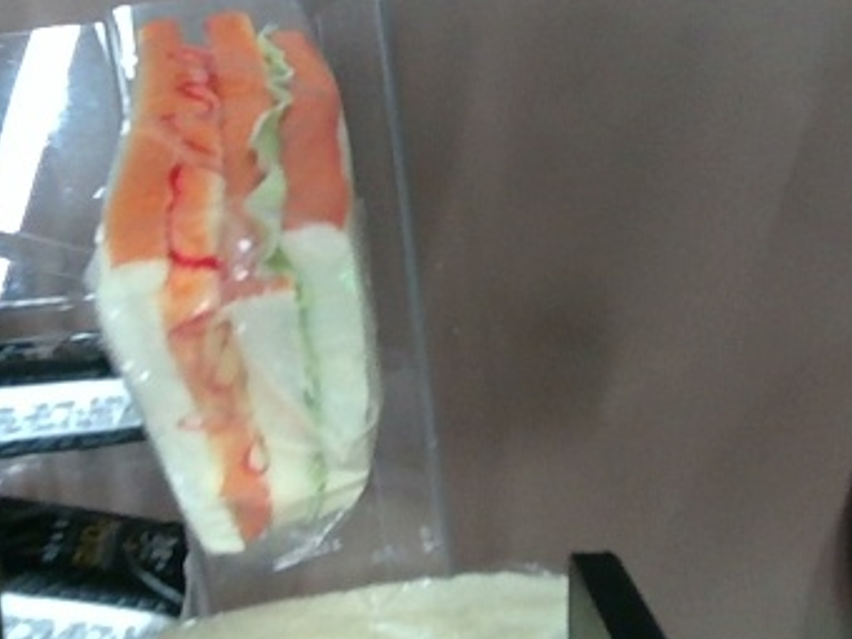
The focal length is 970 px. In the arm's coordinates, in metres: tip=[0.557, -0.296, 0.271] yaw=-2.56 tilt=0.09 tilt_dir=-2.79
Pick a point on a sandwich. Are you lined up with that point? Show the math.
Sandwich: pixel (236, 259)
Going straight down, the gripper lands at: (286, 417)
Error right in the image: about -0.010 m
Error up in the image: about 0.040 m
Image right, in the arm's axes = (cos(yaw), sin(yaw)) = (cos(-2.56), sin(-2.56)) = (-0.836, -0.549)
Image up, in the arm's axes = (-sin(yaw), cos(yaw)) = (0.549, -0.836)
Move = error right * image right + error up * image up = -0.010 * (-0.836, -0.549) + 0.040 * (0.549, -0.836) = (0.030, -0.028) m
Target = tip + move = (0.557, -0.296) + (0.030, -0.028) = (0.587, -0.324) m
Distance to move = sqrt(0.030^2 + (-0.028)^2) = 0.041 m
Lined up (within 0.02 m)? 0.041 >= 0.02, so no
